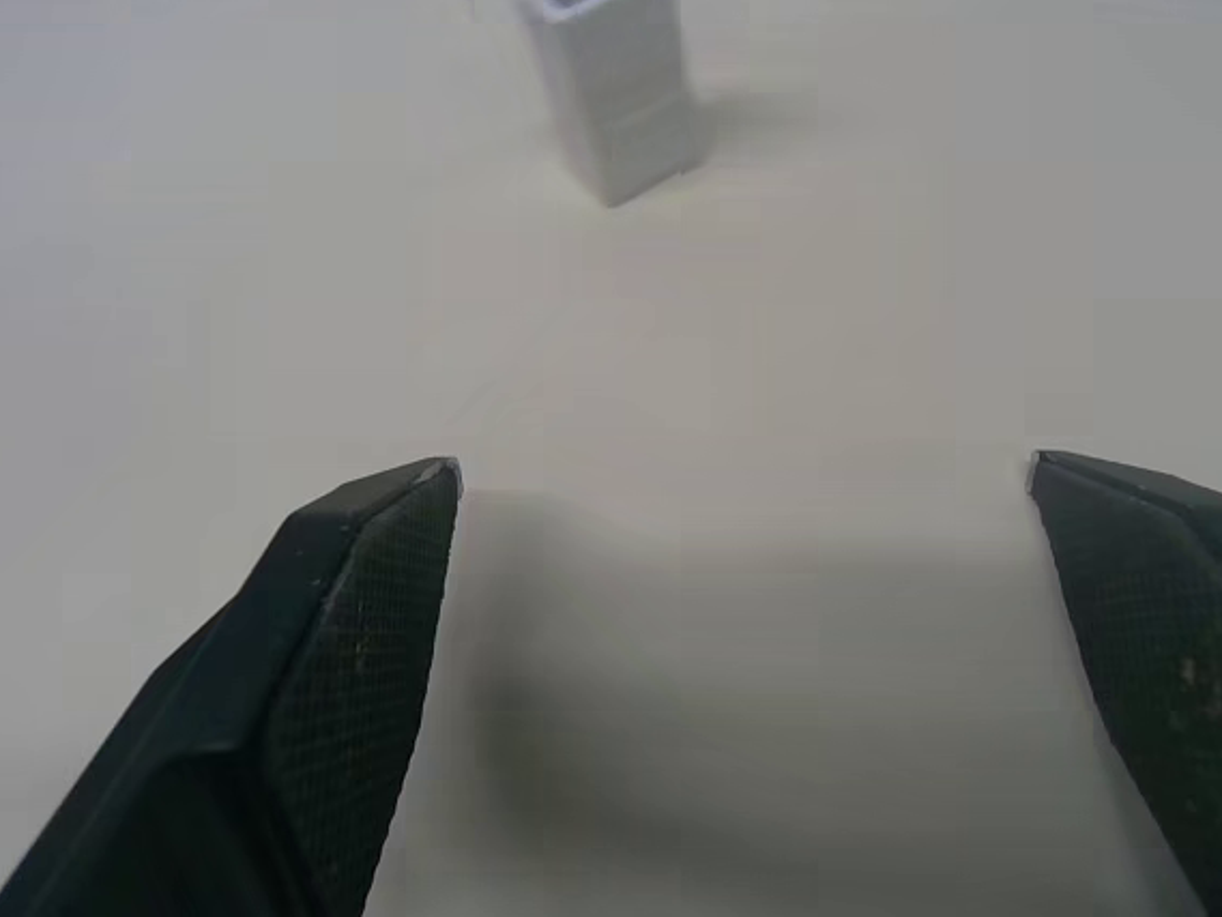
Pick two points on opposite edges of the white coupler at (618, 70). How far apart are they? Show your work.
Actual span: about 2.1 cm
Opposite edges: (547, 93), (684, 49)
Span in the image = sqrt((684 - 547)^2 + (93 - 49)^2) = 144 px
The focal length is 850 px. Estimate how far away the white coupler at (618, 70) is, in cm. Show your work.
Depth = focal length * actual span / span in the image = 850 * 2.1 / 144 = 12.4 cm
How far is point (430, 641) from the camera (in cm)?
8.8
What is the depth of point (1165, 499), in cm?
7.5
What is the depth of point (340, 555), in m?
0.069
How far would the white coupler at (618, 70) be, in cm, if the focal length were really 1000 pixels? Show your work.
Depth = focal length * actual span / span in the image = 1000 * 2.1 / 144 = 14.6 cm
